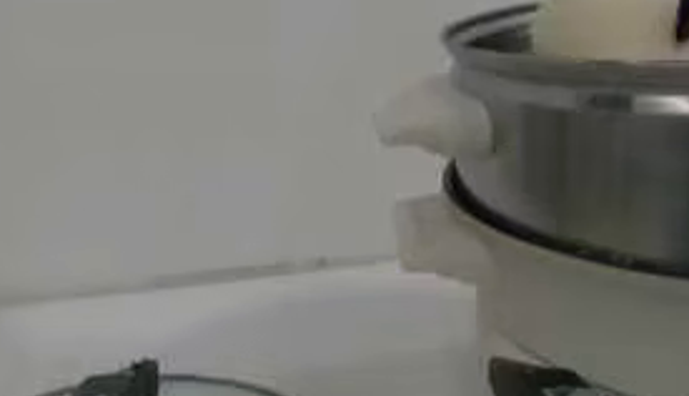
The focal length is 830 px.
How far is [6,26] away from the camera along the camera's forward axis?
637 millimetres

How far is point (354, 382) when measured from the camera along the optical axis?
53.6cm

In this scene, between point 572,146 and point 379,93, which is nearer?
point 572,146

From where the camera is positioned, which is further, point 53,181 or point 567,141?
point 53,181

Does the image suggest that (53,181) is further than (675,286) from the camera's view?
Yes

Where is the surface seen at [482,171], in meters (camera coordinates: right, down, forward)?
(0.058, -0.011, 0.360)

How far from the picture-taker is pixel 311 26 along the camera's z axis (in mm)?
662

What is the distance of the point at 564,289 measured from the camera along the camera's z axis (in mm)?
325

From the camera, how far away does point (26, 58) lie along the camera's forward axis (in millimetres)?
647

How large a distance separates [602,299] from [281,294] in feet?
1.291

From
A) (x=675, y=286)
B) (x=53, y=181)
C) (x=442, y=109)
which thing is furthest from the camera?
(x=53, y=181)

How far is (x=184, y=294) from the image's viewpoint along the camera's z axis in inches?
27.32

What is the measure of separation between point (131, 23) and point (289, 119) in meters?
0.149

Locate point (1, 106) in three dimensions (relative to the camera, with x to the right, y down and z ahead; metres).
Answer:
(-0.283, -0.075, 0.657)

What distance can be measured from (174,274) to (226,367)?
0.560 feet

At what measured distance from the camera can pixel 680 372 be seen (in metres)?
0.305

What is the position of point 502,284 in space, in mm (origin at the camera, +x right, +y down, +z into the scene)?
(66, 37, 359)

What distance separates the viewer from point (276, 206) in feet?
2.318

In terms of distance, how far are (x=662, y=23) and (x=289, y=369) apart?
324 mm

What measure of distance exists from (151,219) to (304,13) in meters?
0.216

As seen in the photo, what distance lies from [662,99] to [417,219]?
0.150m

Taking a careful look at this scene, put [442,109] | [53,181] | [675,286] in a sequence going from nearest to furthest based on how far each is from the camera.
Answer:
[675,286] → [442,109] → [53,181]

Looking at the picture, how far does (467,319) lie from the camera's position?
0.604 m
